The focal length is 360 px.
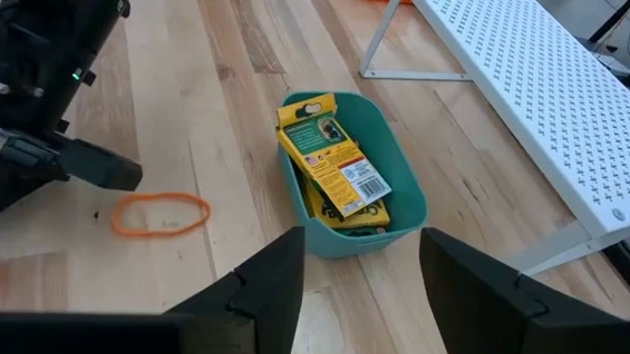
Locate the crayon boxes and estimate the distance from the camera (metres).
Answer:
[335, 160], 0.329 metres

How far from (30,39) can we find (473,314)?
0.860 ft

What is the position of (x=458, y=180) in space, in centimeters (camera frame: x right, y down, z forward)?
(17.3, 0.5, 42.8)

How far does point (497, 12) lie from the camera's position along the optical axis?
1.330 feet

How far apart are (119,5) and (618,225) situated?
381 millimetres

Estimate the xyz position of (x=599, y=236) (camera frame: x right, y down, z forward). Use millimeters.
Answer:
(194, 41, 237)

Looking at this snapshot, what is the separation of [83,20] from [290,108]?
0.16m

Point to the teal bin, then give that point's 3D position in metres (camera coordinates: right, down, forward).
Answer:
(405,195), at (0.083, 0.017, 0.330)

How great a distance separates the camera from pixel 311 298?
11.51 inches

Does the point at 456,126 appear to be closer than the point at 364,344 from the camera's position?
No

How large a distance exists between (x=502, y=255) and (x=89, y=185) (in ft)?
1.30

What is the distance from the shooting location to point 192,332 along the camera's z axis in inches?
1.56

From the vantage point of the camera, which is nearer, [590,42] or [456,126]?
[456,126]

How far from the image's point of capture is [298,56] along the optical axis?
477 millimetres

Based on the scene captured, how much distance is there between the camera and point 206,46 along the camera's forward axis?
437mm

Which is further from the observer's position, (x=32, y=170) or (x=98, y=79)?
(x=98, y=79)

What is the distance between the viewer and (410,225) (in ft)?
1.01

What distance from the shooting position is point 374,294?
1.016ft

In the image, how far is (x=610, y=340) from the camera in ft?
0.13
